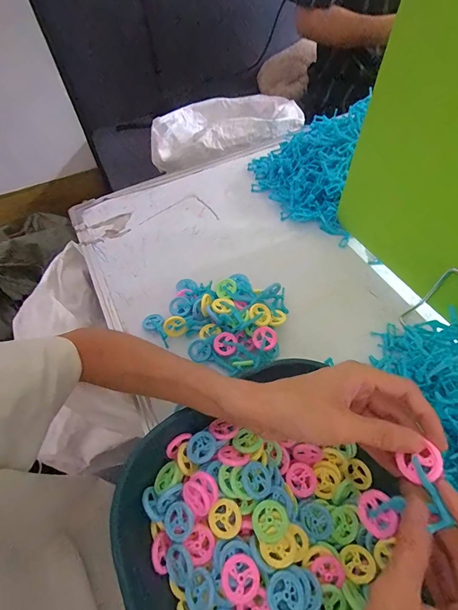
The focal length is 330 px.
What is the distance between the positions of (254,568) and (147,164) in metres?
1.364

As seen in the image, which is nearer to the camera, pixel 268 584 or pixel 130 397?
pixel 268 584

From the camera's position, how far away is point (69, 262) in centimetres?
56.7

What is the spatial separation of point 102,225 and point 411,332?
1.678 ft

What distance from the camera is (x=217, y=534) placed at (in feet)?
0.915

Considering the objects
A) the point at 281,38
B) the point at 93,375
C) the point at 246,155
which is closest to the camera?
the point at 93,375

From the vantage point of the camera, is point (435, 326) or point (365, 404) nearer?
point (365, 404)

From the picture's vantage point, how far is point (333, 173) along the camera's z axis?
1.757 ft

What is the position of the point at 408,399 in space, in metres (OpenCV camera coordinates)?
(0.127, 0.067, 0.233)

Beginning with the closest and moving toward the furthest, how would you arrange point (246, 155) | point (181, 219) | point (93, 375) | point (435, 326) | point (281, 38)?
point (93, 375), point (435, 326), point (181, 219), point (246, 155), point (281, 38)

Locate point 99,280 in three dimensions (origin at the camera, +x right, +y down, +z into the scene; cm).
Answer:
(-20.0, -3.8, 50.7)

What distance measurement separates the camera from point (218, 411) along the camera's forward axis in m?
0.264

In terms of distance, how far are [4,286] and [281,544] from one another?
1146 mm

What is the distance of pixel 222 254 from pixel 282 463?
0.315 meters

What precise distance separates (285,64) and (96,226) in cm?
103.5

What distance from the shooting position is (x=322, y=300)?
475 mm

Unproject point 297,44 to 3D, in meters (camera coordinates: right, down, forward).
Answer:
(0.251, -0.956, 1.202)

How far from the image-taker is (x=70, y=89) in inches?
39.94

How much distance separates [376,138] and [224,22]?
973mm

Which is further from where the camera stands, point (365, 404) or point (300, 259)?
point (300, 259)

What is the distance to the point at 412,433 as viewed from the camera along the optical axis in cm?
22.7

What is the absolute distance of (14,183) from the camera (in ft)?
5.225

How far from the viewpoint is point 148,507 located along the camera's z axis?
0.289 metres
